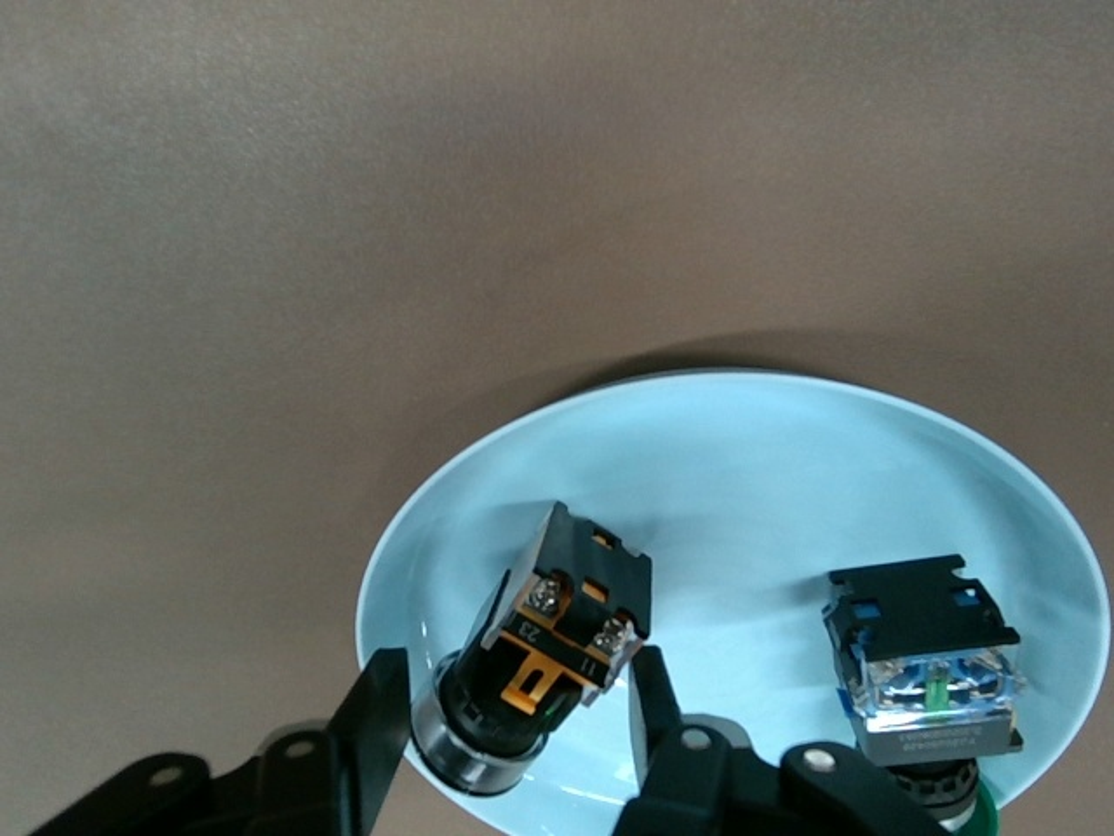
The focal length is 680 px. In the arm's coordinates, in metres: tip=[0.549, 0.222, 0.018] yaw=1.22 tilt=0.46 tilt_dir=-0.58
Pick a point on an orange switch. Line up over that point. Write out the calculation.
Orange switch: pixel (538, 660)
Where the gripper would land: (520, 680)
Offset right in the image ≈ 0.007 m
Offset up in the image ≈ 0.019 m
Image right, in the arm's axes = (cos(yaw), sin(yaw)) = (cos(1.22), sin(1.22)) = (0.344, 0.939)
Image up, in the arm's axes = (-sin(yaw), cos(yaw)) = (-0.939, 0.344)
Move = offset right × image right + offset up × image up = 0.007 × (0.344, 0.939) + 0.019 × (-0.939, 0.344) = (-0.015, 0.013) m
New position = tip + move = (0.549, 0.222) + (-0.015, 0.013) = (0.534, 0.235) m
Distance to move = √((-0.015)² + 0.013²) = 0.01985 m
Lined up already (within 0.02 m)? 0.01985 < 0.02, so yes
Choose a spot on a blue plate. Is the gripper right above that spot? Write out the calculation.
Blue plate: pixel (731, 471)
Where the gripper would land: (520, 680)
Offset right in the image ≈ 0.049 m
Offset up in the image ≈ 0.044 m
Image right, in the arm's axes = (cos(yaw), sin(yaw)) = (cos(1.22), sin(1.22)) = (0.344, 0.939)
Image up, in the arm's axes = (-sin(yaw), cos(yaw)) = (-0.939, 0.344)
Move = offset right × image right + offset up × image up = 0.049 × (0.344, 0.939) + 0.044 × (-0.939, 0.344) = (-0.024, 0.061) m
New position = tip + move = (0.549, 0.222) + (-0.024, 0.061) = (0.525, 0.283) m
Distance to move = √((-0.024)² + 0.061²) = 0.066 m
Lined up (within 0.02 m)? 0.066 ≥ 0.02, so no
